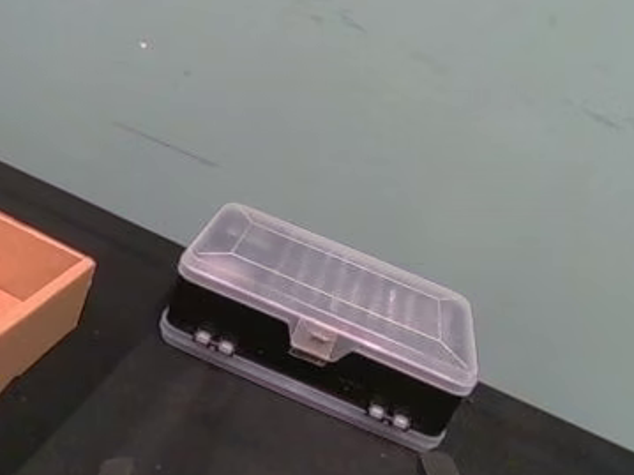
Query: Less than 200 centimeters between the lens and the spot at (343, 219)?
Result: yes
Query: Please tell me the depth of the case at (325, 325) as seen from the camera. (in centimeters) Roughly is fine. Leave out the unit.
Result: 34
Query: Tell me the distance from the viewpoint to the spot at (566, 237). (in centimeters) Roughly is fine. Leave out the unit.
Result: 66
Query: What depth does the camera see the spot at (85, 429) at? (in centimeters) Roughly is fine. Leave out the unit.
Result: 28
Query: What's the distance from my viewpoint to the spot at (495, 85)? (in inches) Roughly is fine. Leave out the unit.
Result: 25
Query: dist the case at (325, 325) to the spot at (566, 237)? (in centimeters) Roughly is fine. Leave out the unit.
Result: 39
